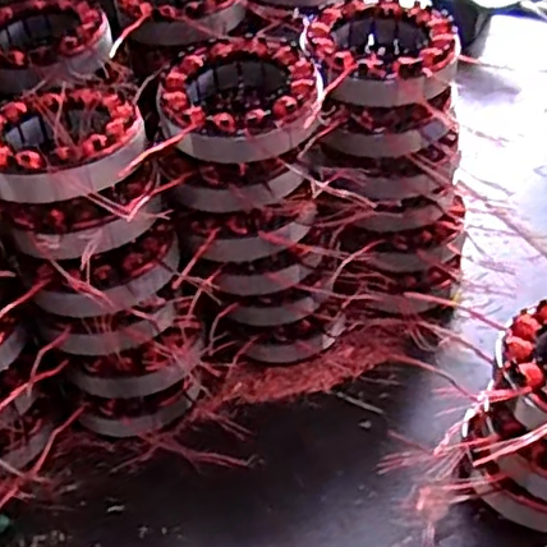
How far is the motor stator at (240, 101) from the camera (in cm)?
41.6
